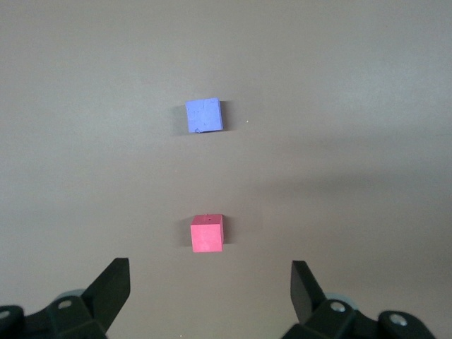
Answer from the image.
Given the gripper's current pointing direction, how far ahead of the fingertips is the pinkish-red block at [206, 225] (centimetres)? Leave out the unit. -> 37.7
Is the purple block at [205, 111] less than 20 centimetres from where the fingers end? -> no
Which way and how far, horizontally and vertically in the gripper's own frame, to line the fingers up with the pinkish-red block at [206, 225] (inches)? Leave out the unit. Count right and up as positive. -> -1.3, -3.0
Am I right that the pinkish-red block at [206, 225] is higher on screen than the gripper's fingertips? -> yes
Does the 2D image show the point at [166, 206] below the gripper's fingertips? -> no
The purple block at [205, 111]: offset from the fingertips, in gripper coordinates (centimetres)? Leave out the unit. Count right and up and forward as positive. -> -3.3, 14.5, 35.9
